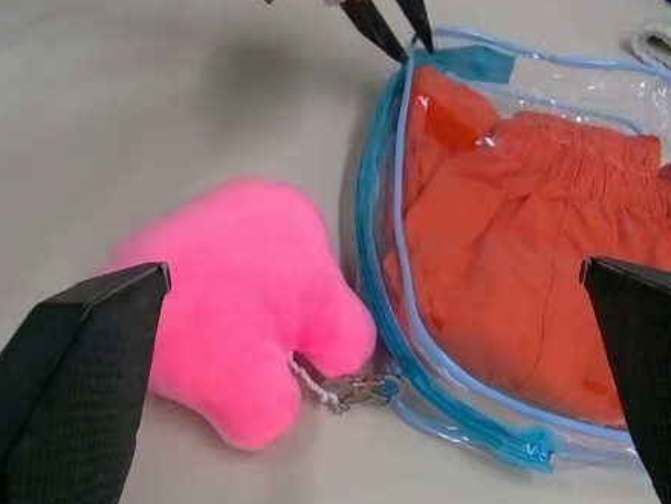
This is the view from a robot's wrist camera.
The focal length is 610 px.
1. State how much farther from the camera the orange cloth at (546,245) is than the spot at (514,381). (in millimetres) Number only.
47
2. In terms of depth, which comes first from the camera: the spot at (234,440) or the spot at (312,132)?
spot at (234,440)
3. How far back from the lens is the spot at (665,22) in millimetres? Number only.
517
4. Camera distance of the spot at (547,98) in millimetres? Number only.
413
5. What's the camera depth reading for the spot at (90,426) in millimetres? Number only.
73
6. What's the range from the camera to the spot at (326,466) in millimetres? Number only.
220
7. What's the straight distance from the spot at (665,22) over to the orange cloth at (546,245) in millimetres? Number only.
367
